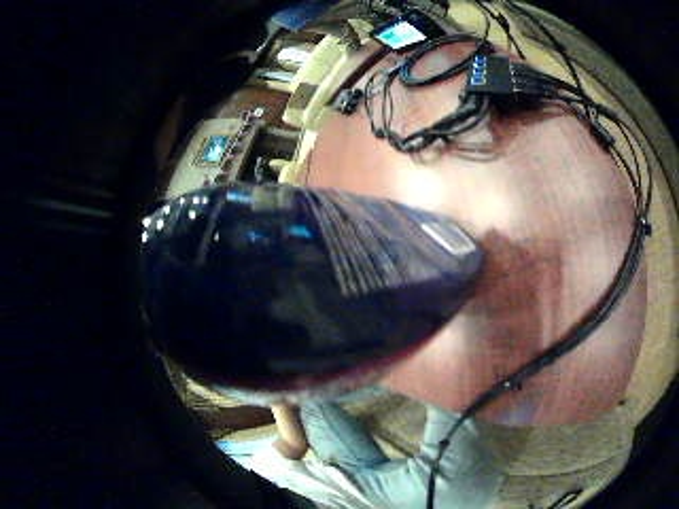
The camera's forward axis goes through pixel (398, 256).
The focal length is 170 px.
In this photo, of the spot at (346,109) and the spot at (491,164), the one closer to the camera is the spot at (491,164).
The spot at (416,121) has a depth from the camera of 18.7 centimeters.
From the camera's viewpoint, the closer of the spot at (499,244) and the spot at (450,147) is the spot at (499,244).
